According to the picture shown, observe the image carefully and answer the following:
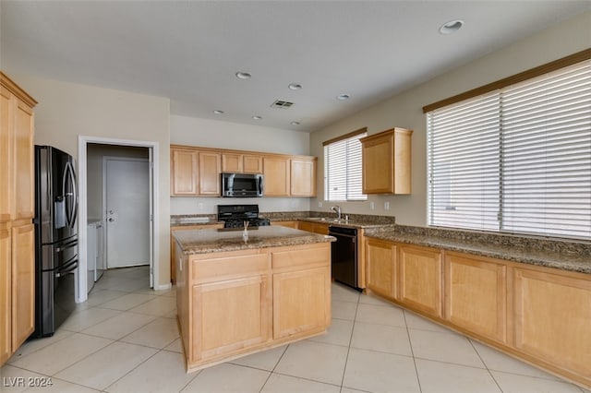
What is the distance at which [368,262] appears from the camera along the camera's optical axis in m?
3.65

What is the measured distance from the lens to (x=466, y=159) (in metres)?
3.05

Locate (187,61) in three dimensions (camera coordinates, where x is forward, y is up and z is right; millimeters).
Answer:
(2893, 1454, -1157)

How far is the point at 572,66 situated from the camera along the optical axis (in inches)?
87.9

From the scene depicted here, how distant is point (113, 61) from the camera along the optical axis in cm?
288

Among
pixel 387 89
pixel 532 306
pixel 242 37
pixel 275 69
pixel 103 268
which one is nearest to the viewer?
pixel 532 306

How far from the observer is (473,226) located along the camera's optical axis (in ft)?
9.72

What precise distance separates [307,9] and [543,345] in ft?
10.2

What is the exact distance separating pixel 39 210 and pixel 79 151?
4.28 feet

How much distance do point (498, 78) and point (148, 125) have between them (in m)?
4.30

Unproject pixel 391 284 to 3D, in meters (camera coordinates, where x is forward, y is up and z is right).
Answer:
(3.28, -1.07, 1.18)

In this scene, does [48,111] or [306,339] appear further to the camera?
[48,111]

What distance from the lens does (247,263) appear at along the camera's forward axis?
85.4 inches

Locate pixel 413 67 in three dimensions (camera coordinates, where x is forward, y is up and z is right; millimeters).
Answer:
(3043, 1457, 1332)

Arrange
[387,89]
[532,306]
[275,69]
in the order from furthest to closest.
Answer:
1. [387,89]
2. [275,69]
3. [532,306]

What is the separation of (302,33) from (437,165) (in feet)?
7.39

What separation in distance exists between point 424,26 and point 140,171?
5169 millimetres

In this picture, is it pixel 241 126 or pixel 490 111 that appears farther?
pixel 241 126

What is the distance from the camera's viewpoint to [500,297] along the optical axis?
225cm

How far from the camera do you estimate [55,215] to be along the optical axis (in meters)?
2.63

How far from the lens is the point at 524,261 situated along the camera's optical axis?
2078mm

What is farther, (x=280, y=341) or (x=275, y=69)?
(x=275, y=69)

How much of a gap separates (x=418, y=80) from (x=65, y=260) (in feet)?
14.9
